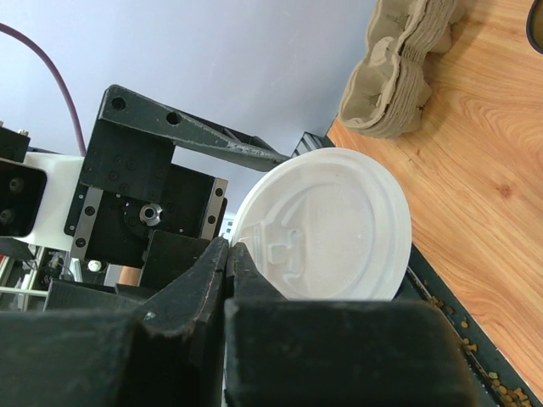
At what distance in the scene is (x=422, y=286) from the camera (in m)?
0.466

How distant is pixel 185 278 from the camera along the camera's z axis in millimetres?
99

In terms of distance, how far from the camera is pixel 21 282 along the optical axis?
3611 mm

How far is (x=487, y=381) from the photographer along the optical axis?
1.228ft

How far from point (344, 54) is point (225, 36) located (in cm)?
22.8

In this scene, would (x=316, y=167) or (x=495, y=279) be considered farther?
(x=495, y=279)

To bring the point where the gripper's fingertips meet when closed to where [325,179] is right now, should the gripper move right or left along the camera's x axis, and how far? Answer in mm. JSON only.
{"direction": "right", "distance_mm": 40}

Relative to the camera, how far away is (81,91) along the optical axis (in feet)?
2.005

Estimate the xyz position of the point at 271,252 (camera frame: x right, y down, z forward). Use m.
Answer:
(0.000, 0.021, 0.158)

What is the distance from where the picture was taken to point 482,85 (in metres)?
0.440

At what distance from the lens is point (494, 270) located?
38.3cm

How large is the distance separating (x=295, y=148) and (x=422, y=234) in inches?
15.44

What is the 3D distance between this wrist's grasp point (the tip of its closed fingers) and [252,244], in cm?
0.9

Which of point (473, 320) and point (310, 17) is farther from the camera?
point (310, 17)

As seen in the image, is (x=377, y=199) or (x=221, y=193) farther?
(x=221, y=193)

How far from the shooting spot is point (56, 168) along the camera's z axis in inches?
8.23

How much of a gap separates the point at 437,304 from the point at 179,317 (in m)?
0.444

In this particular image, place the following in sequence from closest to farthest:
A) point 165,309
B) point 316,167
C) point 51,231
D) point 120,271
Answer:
point 165,309
point 316,167
point 51,231
point 120,271

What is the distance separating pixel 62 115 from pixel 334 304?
728 mm

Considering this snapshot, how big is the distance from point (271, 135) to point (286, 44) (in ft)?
0.601

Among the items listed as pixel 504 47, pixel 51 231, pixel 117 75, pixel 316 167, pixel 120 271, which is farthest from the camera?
pixel 117 75

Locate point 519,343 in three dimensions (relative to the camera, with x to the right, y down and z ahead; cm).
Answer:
(22.6, 12.9, 34.9)

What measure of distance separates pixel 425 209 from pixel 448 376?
47.3cm

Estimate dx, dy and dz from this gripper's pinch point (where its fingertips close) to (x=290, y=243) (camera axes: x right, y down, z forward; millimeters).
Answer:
(25, 0, 13)

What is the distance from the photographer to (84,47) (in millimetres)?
572

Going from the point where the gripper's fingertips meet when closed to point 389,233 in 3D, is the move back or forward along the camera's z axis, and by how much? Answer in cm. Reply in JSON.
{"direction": "forward", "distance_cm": 2.5}

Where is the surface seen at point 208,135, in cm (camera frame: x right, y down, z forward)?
(-3.5, -3.8, 19.8)
